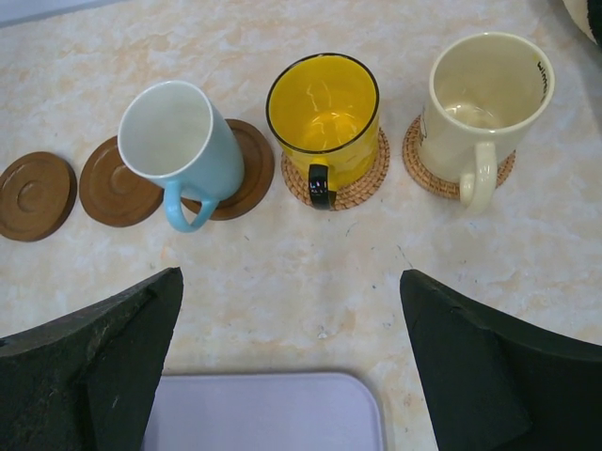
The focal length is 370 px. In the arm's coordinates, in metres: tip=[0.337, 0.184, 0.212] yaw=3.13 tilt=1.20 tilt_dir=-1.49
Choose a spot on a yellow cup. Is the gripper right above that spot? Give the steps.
Yellow cup: at (323, 101)
Where the gripper would land: (343, 317)
Offset right in the image ≈ -0.007 m
Offset up in the image ≈ 0.190 m
Image right, in the arm's axes = (cos(yaw), sin(yaw)) = (cos(3.13), sin(3.13)) = (-1.000, 0.012)
Image up, in the arm's axes = (-sin(yaw), cos(yaw)) = (-0.012, -1.000)
Move = offset right × image right + offset up × image up = -0.007 × (-1.000, 0.012) + 0.190 × (-0.012, -1.000) = (0.005, -0.190) m
Goal = tip + move = (0.337, 0.184) + (0.005, -0.190) = (0.342, -0.006) m
Length of the move = √(0.005² + (-0.190)²) = 0.190 m
Lined up (within 0.02 m)? 0.190 ≥ 0.02, so no
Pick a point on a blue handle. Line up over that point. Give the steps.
Blue handle: at (172, 197)
Where the gripper would land: (343, 317)
Offset right in the image ≈ -0.113 m
Offset up in the image ≈ 0.080 m
Image right, in the arm's axes = (cos(yaw), sin(yaw)) = (cos(3.13), sin(3.13)) = (-1.000, 0.012)
Image up, in the arm's axes = (-sin(yaw), cos(yaw)) = (-0.012, -1.000)
Move = offset right × image right + offset up × image up = -0.113 × (-1.000, 0.012) + 0.080 × (-0.012, -1.000) = (0.112, -0.081) m
Goal = tip + move = (0.337, 0.184) + (0.112, -0.081) = (0.449, 0.103) m
Length of the move = √(0.112² + (-0.081)²) = 0.138 m
Already lined up (within 0.02 m)? 0.138 ≥ 0.02, so no
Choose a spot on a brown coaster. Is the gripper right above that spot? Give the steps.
Brown coaster: at (39, 185)
Where the gripper would land: (343, 317)
Offset right in the image ≈ -0.352 m
Offset up in the image ≈ 0.153 m
Image right, in the arm's axes = (cos(yaw), sin(yaw)) = (cos(3.13), sin(3.13)) = (-1.000, 0.012)
Image up, in the arm's axes = (-sin(yaw), cos(yaw)) = (-0.012, -1.000)
Move = offset right × image right + offset up × image up = -0.352 × (-1.000, 0.012) + 0.153 × (-0.012, -1.000) = (0.350, -0.157) m
Goal = tip + move = (0.337, 0.184) + (0.350, -0.157) = (0.687, 0.027) m
Length of the move = √(0.350² + (-0.157)²) = 0.384 m
Lined up (within 0.02 m)? 0.384 ≥ 0.02, so no
